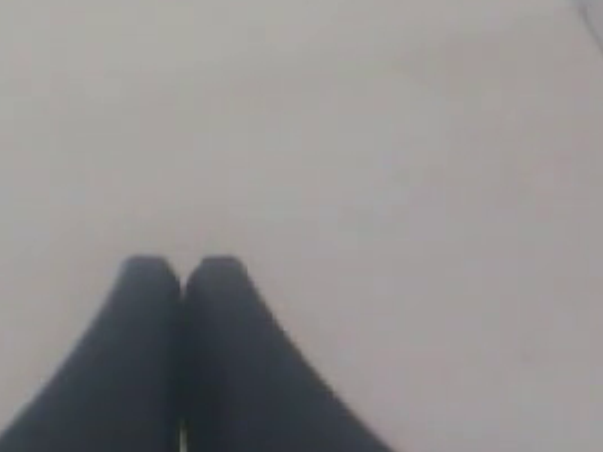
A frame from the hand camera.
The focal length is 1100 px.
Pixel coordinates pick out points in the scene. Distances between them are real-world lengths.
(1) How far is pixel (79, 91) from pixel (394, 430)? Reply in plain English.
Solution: The distance is about 20.9cm.
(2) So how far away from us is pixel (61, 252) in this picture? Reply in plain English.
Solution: About 38.9cm from the camera.
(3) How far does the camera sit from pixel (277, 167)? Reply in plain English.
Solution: I'd estimate 42.2cm.
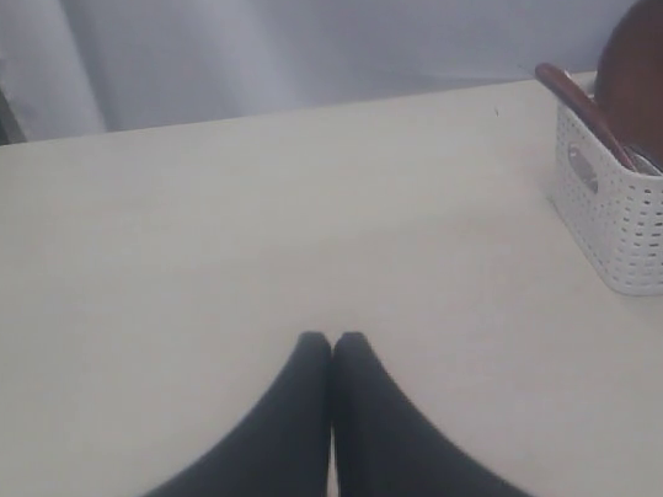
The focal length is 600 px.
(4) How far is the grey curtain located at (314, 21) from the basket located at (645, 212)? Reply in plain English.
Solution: The distance is about 44.4cm.
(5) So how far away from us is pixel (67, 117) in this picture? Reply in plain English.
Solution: About 70.9cm from the camera.
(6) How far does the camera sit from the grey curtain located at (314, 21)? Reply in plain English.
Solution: I'd estimate 66.7cm.
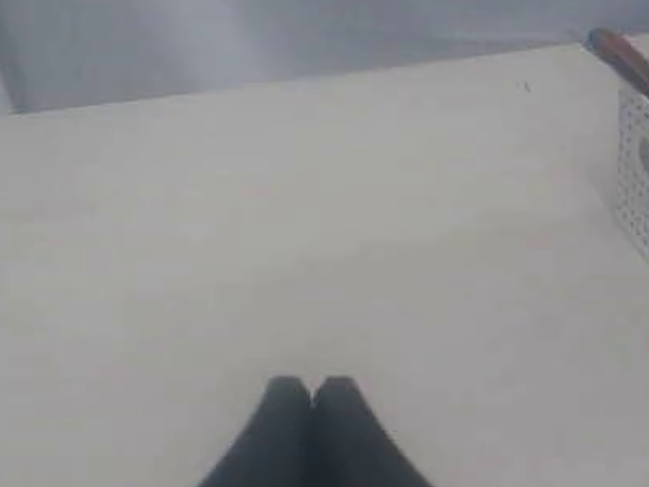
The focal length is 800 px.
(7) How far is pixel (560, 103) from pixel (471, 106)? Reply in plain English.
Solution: The distance is about 6.4cm.
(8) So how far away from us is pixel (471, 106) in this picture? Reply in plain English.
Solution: About 59.7cm from the camera.
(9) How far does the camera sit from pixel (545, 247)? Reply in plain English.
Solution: I'd estimate 44.6cm.
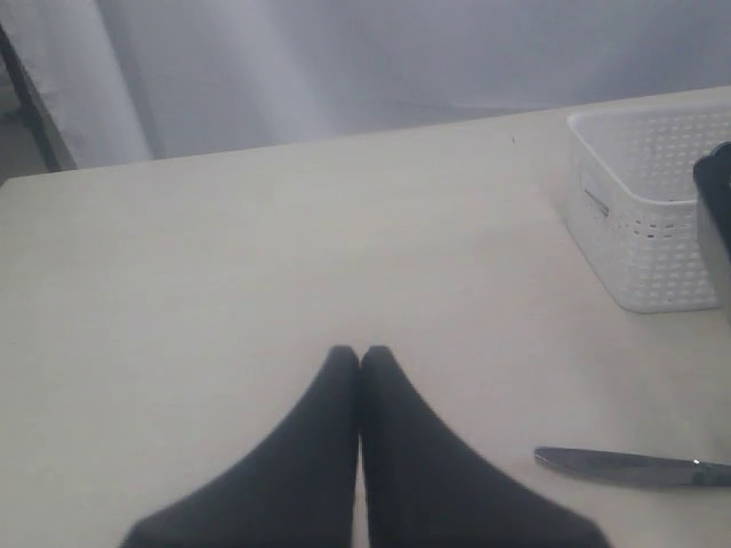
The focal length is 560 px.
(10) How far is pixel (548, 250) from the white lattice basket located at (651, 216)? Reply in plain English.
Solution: The distance is about 11.1cm.
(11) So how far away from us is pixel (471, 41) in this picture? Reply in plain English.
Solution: About 68.0cm from the camera.
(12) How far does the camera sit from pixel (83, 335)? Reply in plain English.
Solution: I'd estimate 40.6cm.
